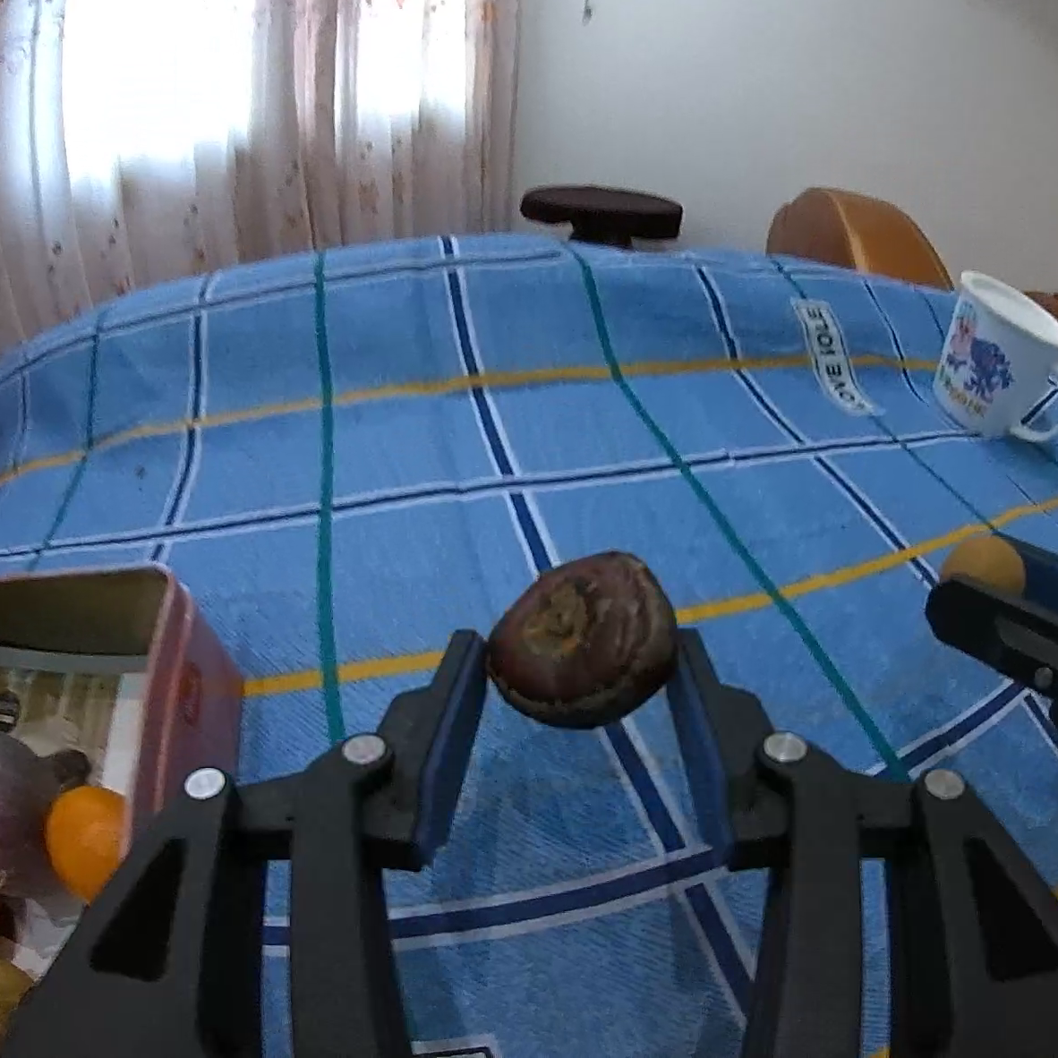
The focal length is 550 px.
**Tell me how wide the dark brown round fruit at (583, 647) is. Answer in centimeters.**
3.9

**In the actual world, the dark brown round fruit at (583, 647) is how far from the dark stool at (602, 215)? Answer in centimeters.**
193.1

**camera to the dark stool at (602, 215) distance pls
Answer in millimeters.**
1722

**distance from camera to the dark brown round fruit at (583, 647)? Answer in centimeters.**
10.3

